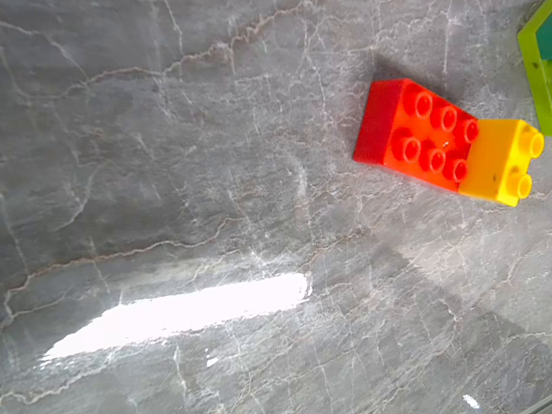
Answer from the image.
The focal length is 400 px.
<question>whether the red brick seen at x=413, y=133 is farther from the viewer than pixel x=4, y=71
(Y/N)</question>
<answer>Y</answer>
